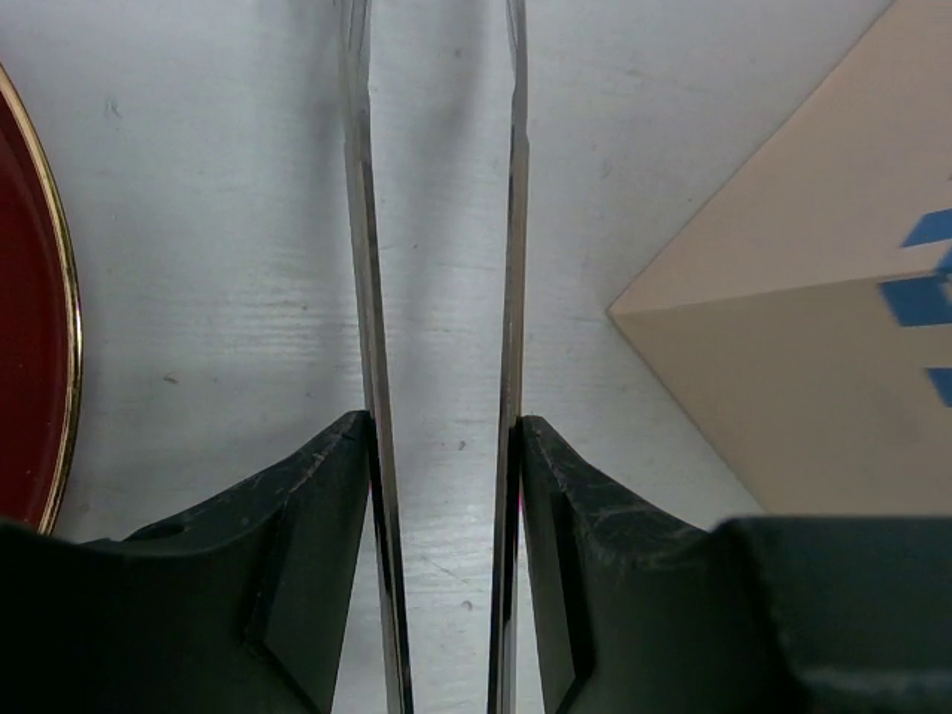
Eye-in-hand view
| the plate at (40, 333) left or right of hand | left |
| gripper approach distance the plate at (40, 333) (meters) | 0.02 |
